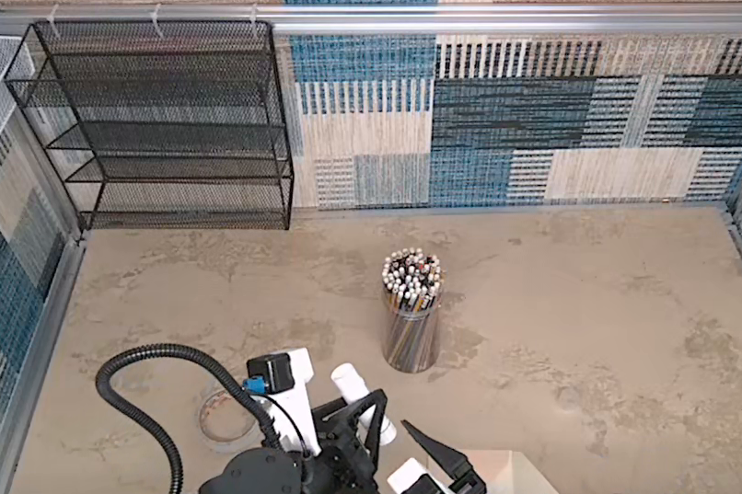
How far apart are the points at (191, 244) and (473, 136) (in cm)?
50.7
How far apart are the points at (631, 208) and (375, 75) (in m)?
0.528
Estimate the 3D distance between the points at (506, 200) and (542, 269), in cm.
16.4
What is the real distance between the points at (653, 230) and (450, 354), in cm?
44.7
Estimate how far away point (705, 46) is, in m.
1.025
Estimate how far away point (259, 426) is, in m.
0.574
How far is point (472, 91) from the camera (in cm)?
108.1
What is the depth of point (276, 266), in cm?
116.4
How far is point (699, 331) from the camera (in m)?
1.064
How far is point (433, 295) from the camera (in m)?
0.900
